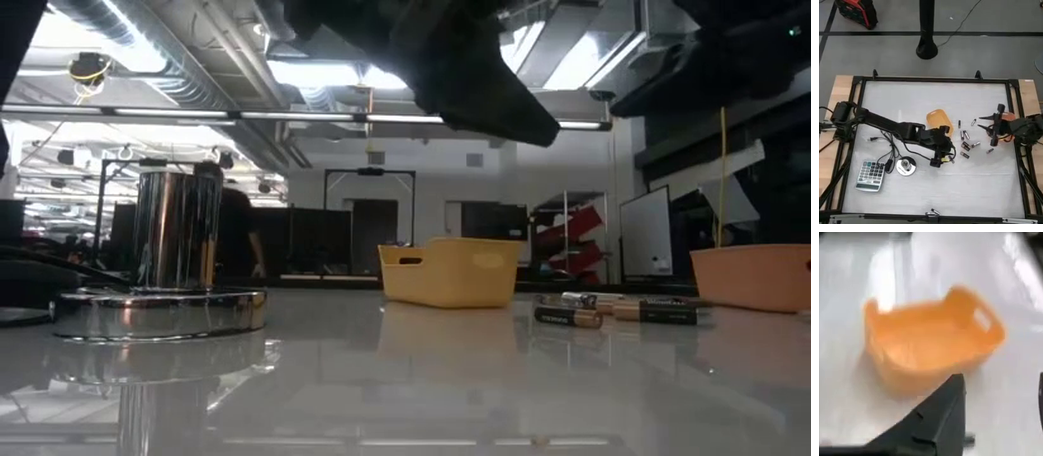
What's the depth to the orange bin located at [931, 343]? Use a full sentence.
Relative to the camera, the orange bin located at [931, 343] sits at a depth of 37.1 cm.
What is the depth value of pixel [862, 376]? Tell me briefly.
The distance from the camera to pixel [862, 376] is 31.6 cm.
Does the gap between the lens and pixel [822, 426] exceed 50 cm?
no
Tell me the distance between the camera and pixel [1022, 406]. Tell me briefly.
The photo places pixel [1022, 406] at a depth of 35.3 cm.
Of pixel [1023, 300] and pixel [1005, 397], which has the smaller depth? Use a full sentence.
Between pixel [1023, 300] and pixel [1005, 397], the one that comes first in depth is pixel [1005, 397].
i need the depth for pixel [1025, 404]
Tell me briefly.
The photo places pixel [1025, 404] at a depth of 35.8 cm.
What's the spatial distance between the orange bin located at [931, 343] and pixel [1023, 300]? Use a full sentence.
distance from the orange bin located at [931, 343] to pixel [1023, 300] is roughly 23.4 cm
